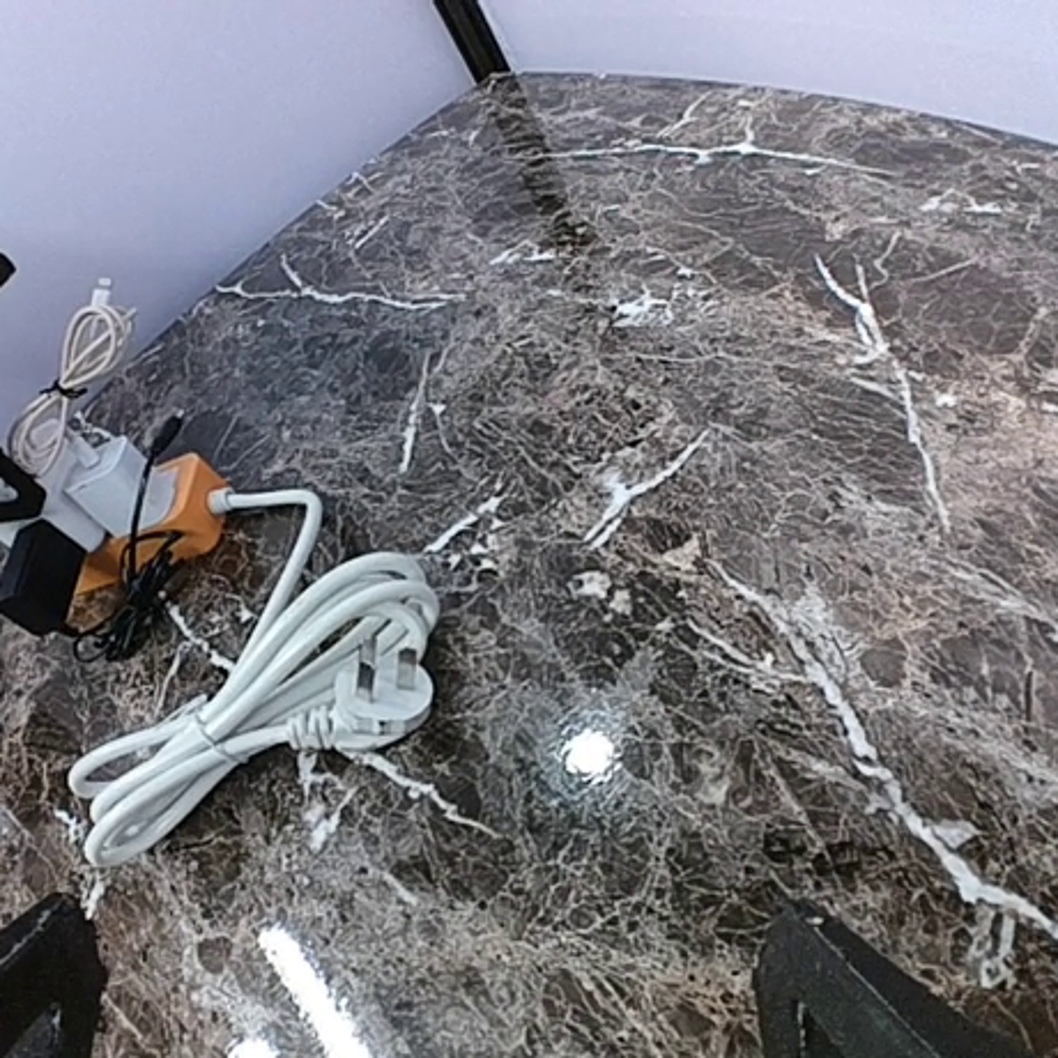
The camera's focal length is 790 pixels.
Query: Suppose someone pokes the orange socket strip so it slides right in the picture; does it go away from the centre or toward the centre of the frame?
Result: toward the centre
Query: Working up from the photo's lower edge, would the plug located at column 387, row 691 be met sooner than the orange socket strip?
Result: yes
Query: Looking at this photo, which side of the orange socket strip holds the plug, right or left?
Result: right
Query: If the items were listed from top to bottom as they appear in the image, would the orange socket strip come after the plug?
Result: no
